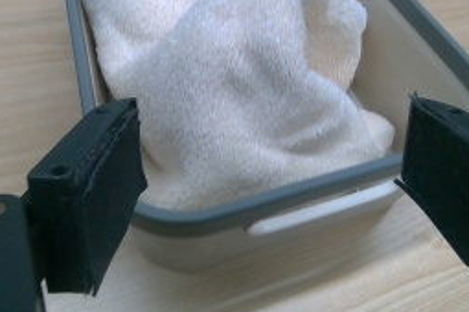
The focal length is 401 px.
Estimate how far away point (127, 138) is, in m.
0.09
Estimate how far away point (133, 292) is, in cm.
20.2
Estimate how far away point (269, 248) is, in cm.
22.3
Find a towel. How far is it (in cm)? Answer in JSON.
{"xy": [238, 55], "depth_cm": 17.1}
